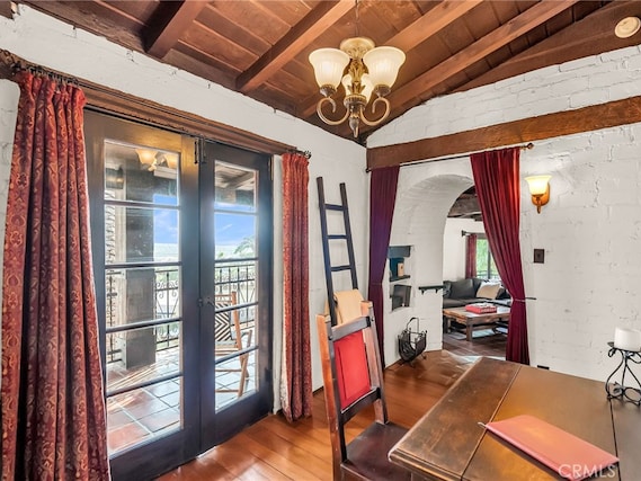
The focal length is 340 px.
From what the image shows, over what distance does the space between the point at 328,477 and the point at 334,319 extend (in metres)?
1.25

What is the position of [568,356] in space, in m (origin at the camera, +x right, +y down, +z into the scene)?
(1.90, 0.89, 2.56)

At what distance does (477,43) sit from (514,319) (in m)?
2.15

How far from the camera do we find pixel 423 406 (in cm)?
284

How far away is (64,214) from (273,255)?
144cm

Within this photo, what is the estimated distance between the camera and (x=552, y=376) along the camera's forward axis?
1.63 metres

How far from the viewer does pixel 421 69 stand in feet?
9.15

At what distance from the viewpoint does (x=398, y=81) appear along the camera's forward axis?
2.93m

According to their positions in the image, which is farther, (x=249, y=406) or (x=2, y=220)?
(x=249, y=406)

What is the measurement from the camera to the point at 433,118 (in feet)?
10.6

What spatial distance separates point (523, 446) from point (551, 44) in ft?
9.56

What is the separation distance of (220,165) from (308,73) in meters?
0.97

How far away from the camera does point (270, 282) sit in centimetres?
270

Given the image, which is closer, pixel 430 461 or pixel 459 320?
pixel 430 461

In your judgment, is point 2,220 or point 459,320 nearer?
point 2,220

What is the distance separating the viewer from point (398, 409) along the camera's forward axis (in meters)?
2.78

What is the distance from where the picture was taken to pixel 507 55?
2.77 meters

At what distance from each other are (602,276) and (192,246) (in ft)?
9.49

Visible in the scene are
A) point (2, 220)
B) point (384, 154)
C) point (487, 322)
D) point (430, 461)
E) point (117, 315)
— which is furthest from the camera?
point (487, 322)

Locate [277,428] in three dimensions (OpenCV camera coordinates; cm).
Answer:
(-32, 141, 252)

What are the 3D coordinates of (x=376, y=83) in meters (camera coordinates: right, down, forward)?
(0.25, -0.70, 1.50)

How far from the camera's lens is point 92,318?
61.3 inches

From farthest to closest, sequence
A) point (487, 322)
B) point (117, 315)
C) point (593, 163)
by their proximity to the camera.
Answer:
point (487, 322)
point (593, 163)
point (117, 315)
